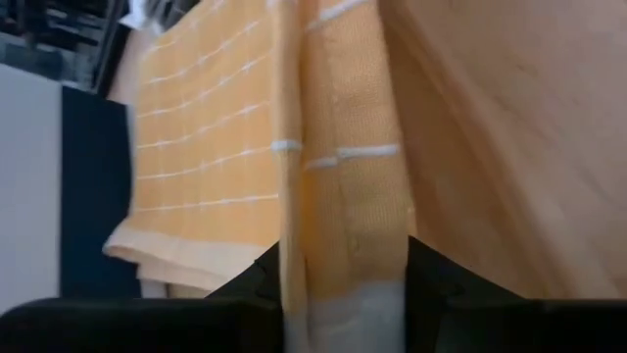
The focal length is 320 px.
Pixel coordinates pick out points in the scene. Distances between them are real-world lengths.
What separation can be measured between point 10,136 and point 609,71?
398mm

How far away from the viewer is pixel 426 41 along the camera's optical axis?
137 millimetres

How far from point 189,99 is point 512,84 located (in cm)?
23.8

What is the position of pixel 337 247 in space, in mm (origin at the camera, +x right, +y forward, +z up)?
(6, 87, -19)

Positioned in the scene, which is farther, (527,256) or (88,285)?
(88,285)

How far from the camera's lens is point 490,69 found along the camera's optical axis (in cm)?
11.7

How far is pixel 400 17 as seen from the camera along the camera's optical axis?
14.7 centimetres

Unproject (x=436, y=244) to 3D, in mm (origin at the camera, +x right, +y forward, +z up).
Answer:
(48, 127, -26)

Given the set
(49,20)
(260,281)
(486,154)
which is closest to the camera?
(260,281)

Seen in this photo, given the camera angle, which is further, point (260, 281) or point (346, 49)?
point (346, 49)

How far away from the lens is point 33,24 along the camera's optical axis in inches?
120.28

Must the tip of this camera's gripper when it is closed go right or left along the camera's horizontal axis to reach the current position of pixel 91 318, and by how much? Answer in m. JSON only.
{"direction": "left", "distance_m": 0.036}

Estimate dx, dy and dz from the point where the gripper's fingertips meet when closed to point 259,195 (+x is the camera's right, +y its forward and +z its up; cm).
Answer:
(-4.6, 9.3, 0.9)

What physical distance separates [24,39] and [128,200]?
4237 mm

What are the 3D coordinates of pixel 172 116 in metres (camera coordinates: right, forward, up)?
(-0.129, 0.284, 0.057)

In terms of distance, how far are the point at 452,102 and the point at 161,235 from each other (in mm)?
255

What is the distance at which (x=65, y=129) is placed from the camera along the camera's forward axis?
12.45 inches

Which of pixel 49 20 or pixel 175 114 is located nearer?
pixel 175 114

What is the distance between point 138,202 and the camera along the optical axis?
12.29 inches

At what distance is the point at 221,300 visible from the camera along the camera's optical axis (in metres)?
0.036

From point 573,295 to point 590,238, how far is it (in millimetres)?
18

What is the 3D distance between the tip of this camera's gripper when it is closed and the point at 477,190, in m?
0.053

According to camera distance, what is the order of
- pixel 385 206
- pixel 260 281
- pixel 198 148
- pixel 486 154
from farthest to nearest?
pixel 198 148, pixel 486 154, pixel 385 206, pixel 260 281

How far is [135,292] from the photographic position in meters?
0.289

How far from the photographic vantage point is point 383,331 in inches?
3.27

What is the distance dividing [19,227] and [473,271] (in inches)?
12.53

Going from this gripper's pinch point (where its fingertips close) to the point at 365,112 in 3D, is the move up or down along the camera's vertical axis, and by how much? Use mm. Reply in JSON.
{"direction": "up", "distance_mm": 39}
